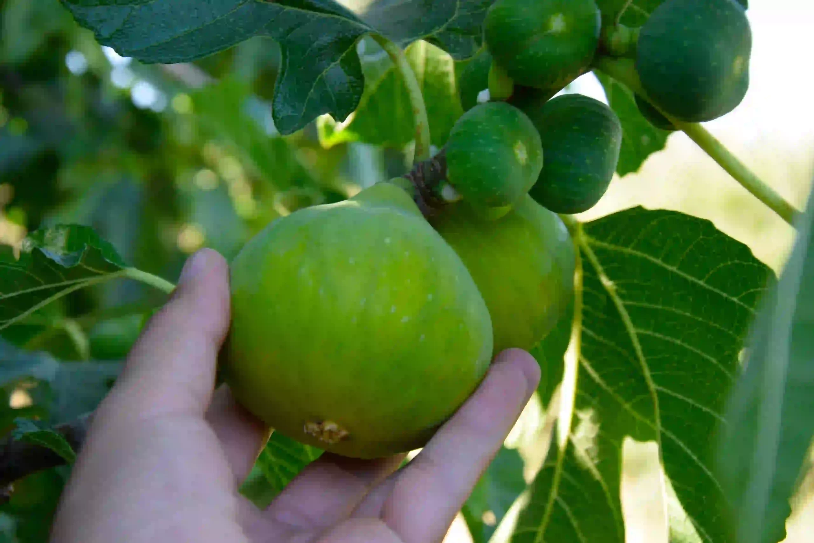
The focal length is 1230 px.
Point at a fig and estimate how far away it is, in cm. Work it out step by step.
Pixel: (355, 326)
Edges: (240, 253), (465, 397)
Span in pixels = sqrt((465 - 240)**2 + (397 - 253)**2) = 267 px
Physical span ~ 6.0 cm
Depth = focal length * physical span / span in pixels = 1230 * 6.0 / 267 = 27.6 cm
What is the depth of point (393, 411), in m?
0.277
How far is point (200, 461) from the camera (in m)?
0.284
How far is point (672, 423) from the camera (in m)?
0.359
